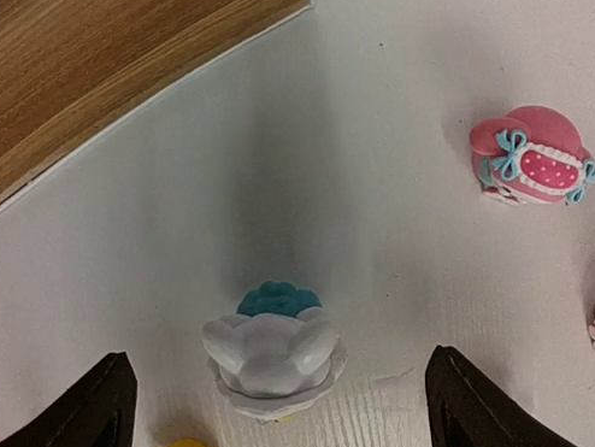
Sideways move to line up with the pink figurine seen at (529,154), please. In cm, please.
Right by 9 cm
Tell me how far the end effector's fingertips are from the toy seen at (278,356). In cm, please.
Approximately 3 cm
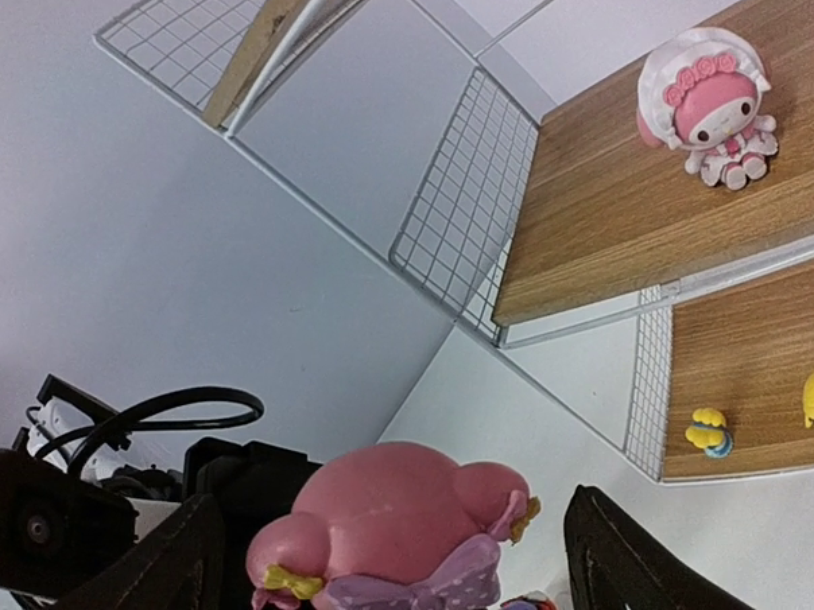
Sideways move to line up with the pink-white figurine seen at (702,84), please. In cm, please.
Right by 10 cm
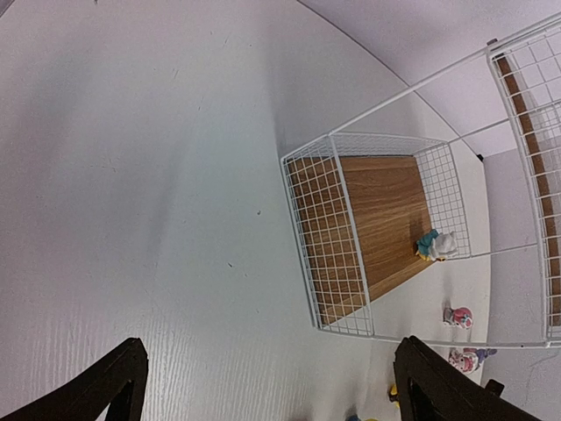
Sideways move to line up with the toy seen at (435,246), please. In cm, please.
Right by 24 cm
